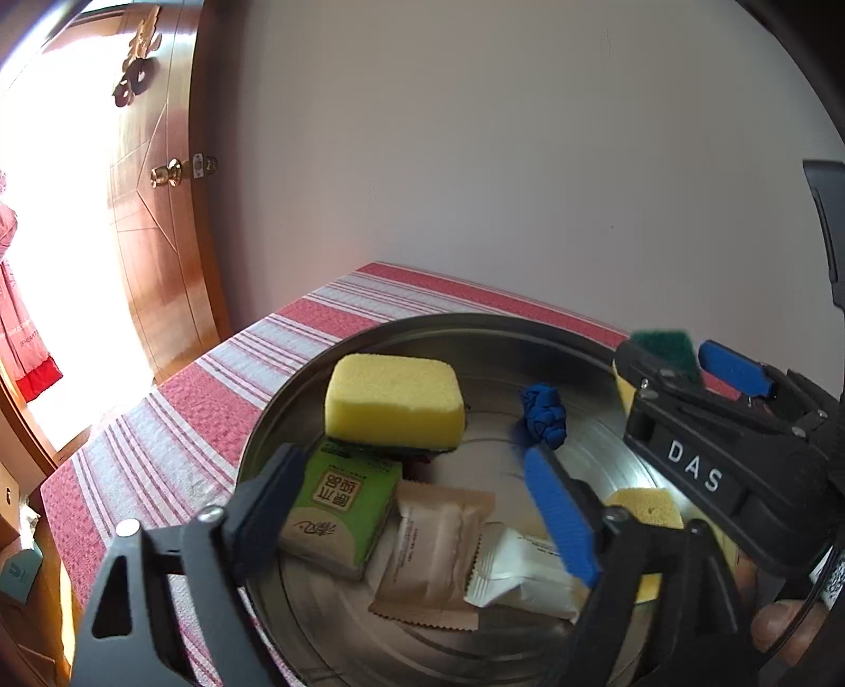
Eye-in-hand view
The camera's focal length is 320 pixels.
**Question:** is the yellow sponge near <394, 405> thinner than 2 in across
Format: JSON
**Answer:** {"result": false}

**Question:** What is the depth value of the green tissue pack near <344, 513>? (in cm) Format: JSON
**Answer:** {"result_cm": 13.6}

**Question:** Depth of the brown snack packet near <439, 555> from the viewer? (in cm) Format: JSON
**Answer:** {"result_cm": 12.6}

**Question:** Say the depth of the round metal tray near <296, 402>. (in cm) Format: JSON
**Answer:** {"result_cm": 16.2}

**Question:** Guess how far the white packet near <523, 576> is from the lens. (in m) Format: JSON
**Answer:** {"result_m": 0.114}

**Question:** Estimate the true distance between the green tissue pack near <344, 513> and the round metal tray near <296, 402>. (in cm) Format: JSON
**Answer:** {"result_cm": 6.3}

